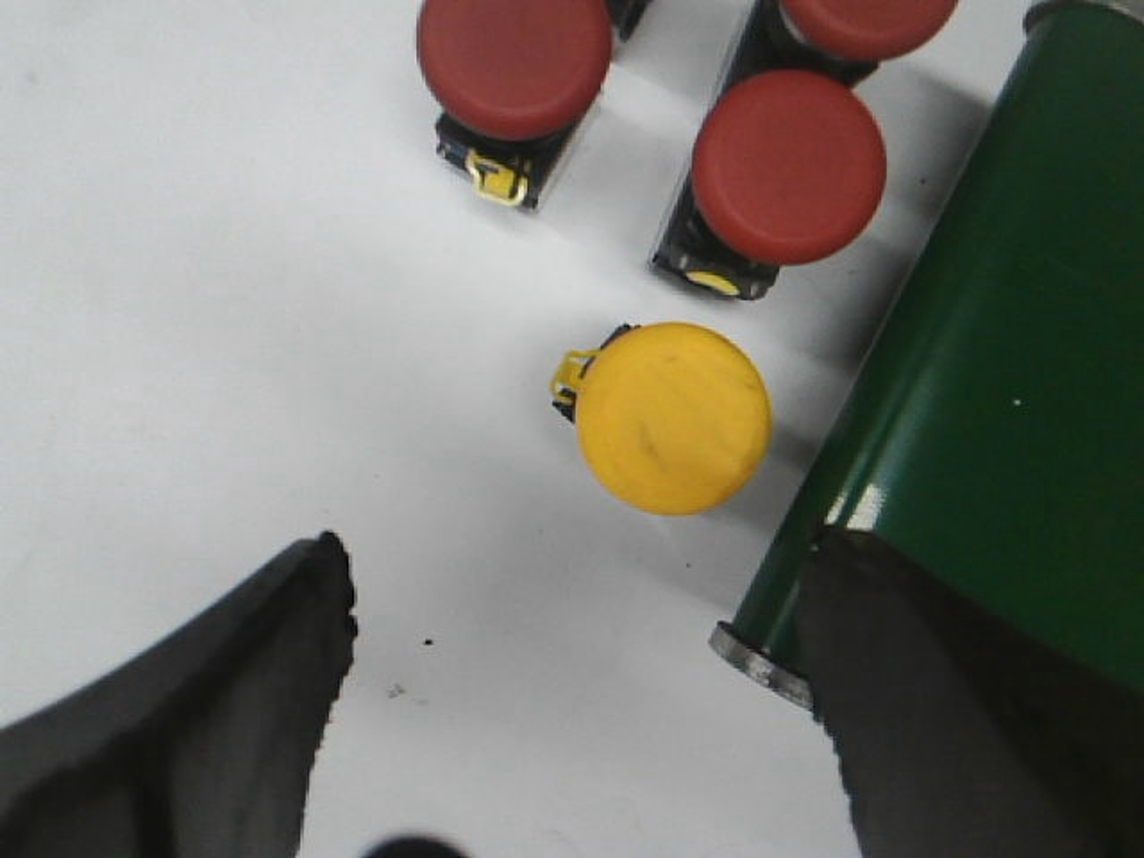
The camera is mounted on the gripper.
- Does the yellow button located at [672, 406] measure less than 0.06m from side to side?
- Yes
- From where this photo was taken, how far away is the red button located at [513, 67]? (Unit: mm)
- Around 170mm.
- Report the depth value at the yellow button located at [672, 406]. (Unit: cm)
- Close to 17.0cm.
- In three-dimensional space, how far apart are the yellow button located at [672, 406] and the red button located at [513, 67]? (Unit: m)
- Estimated: 0.073m.
